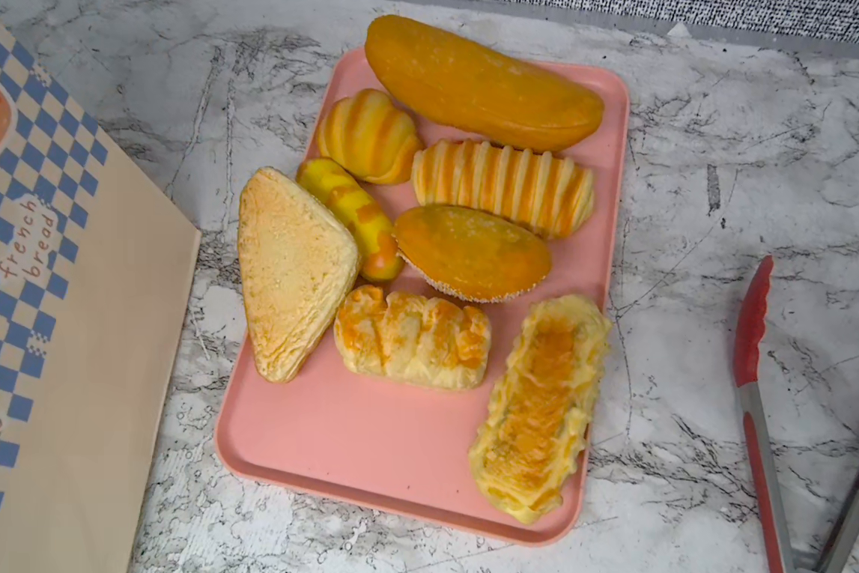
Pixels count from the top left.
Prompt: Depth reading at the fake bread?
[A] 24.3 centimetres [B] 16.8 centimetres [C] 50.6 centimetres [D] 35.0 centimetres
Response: D

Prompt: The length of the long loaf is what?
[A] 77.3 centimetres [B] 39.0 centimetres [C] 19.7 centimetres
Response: C

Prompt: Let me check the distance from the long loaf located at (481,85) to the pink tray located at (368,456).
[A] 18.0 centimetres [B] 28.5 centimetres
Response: B

